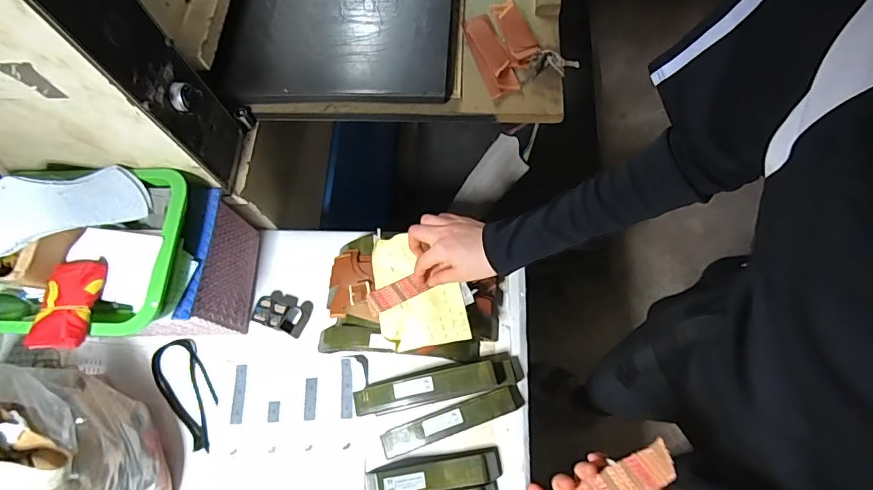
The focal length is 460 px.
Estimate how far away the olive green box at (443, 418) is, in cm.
59.9
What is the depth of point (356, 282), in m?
0.600
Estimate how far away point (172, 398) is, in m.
0.627
